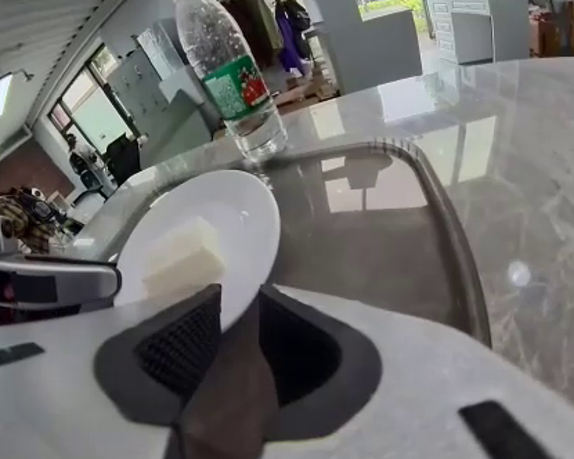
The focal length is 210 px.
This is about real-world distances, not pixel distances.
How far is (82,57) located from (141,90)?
181.7 cm

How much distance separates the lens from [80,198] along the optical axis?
12.829 feet

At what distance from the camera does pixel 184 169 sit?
31.8cm

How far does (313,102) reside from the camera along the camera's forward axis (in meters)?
1.668

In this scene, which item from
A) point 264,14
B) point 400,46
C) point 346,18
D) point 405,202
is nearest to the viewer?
point 405,202

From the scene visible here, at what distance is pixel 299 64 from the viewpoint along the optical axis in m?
1.922

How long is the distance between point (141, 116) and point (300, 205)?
3.404 m

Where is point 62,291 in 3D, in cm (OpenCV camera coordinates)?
(-14.8, 5.4, 9.5)

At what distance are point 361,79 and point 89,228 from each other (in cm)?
165.2

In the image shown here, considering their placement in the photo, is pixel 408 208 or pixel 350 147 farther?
pixel 350 147

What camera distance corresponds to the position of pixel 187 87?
75.77 inches

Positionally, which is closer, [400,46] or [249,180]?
[249,180]

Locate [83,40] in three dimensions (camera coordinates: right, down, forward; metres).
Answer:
(-3.104, -2.846, 1.374)

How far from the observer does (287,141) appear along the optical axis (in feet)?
0.830

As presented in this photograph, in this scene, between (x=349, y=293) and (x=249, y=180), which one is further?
(x=249, y=180)

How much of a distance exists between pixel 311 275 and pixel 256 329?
0.049 meters

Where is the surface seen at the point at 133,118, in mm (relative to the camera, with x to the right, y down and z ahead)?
(-2320, -1637, 2300)

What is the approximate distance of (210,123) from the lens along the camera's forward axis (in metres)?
2.223

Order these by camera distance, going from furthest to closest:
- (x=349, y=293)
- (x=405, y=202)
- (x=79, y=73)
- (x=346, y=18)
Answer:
(x=79, y=73) → (x=346, y=18) → (x=405, y=202) → (x=349, y=293)

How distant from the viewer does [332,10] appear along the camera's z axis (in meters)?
0.848

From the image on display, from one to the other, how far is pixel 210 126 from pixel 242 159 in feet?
8.032

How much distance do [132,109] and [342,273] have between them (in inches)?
140.84

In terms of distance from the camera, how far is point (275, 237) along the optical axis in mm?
137
